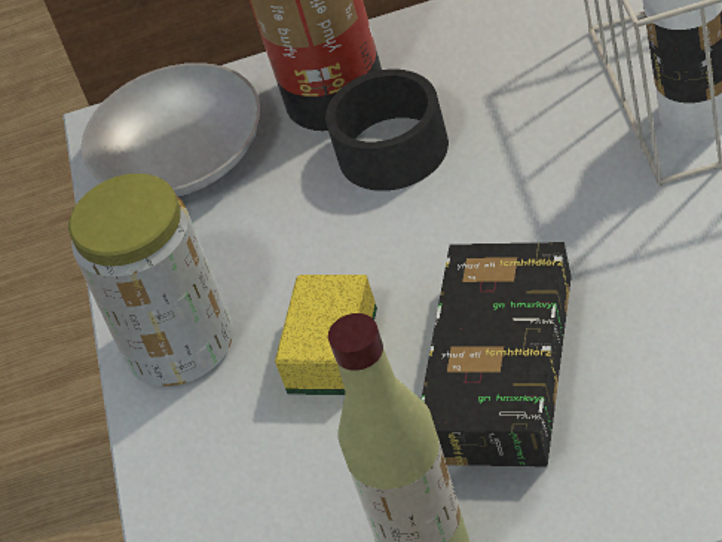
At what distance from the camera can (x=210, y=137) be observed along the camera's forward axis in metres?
1.622

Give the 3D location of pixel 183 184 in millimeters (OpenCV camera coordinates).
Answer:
(-147, -71, 1590)

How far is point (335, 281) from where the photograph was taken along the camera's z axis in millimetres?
1431

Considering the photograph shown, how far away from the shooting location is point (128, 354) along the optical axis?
142.8 cm

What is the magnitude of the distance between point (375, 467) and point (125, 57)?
868 millimetres

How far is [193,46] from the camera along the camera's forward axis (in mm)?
1951

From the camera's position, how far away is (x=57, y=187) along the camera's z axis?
2.919 m

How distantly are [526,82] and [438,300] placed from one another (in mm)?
240

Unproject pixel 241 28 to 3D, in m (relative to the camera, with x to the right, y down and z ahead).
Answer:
(-0.122, -0.247, 1.948)

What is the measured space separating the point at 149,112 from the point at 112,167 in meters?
0.068

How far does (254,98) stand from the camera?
1596mm

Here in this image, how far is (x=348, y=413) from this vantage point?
1175mm

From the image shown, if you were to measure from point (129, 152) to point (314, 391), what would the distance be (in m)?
0.332

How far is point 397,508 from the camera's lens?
121.3 centimetres

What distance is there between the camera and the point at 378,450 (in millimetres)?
1176

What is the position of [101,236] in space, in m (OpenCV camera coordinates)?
(-0.183, -0.024, 1.353)
